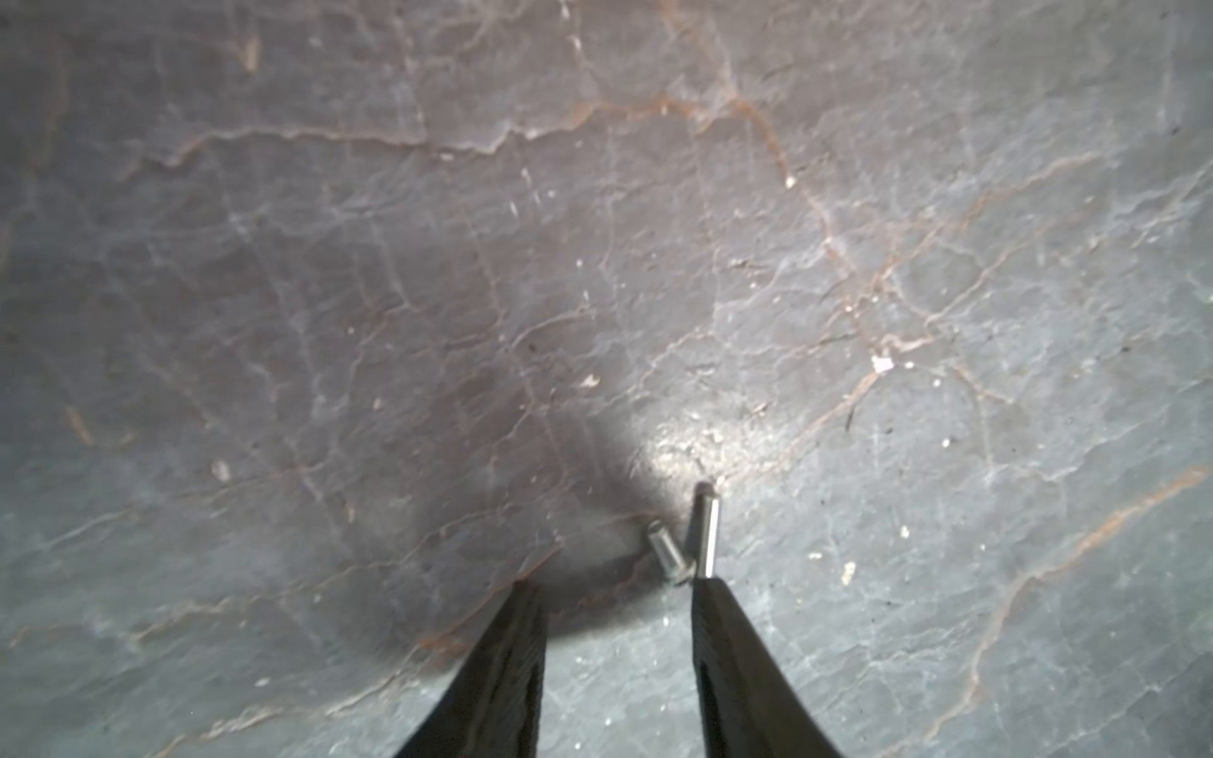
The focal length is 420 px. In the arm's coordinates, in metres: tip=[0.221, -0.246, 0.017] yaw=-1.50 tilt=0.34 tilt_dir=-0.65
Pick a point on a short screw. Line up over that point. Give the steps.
Short screw: pixel (665, 552)
Spot straight below the gripper: (605, 589)
Gap right in the image ≈ 0.015 m
Gap up in the image ≈ 0.007 m
Image right, in the arm's axes = (cos(yaw), sin(yaw)) = (cos(-1.50), sin(-1.50)) = (0.071, -0.997)
Image up, in the arm's axes = (-sin(yaw), cos(yaw)) = (0.997, 0.071)
Move = gap right × image right + gap up × image up = 0.015 × (0.071, -0.997) + 0.007 × (0.997, 0.071) = (0.008, -0.014) m
New position = tip + move = (0.221, -0.246) + (0.008, -0.014) = (0.229, -0.260) m
Length of the move = √(0.008² + (-0.014)²) = 0.016 m
Lined up already (within 0.02 m)? 0.016 < 0.02, so yes
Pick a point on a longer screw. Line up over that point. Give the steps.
Longer screw: pixel (706, 534)
Spot straight below the gripper: (605, 589)
Gap right in the image ≈ 0.025 m
Gap up in the image ≈ 0.010 m
Image right, in the arm's axes = (cos(yaw), sin(yaw)) = (cos(-1.50), sin(-1.50)) = (0.071, -0.997)
Image up, in the arm's axes = (-sin(yaw), cos(yaw)) = (0.997, 0.071)
Move = gap right × image right + gap up × image up = 0.025 × (0.071, -0.997) + 0.010 × (0.997, 0.071) = (0.012, -0.024) m
New position = tip + move = (0.221, -0.246) + (0.012, -0.024) = (0.233, -0.270) m
Length of the move = √(0.012² + (-0.024)²) = 0.027 m
Lined up already (within 0.02 m)? 0.027 ≥ 0.02, so no
